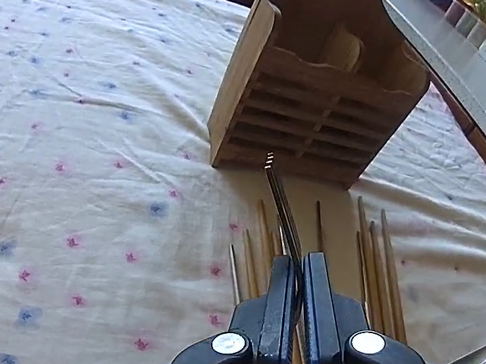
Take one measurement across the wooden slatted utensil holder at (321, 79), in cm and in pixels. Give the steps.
True size ≈ 15.1 cm
Edges: (237, 45), (407, 114)
Apparent size = √((407 - 237)² + (114 - 45)²) = 183 px
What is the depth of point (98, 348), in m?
0.18
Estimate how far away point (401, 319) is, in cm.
29.4
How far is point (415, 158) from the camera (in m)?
0.50
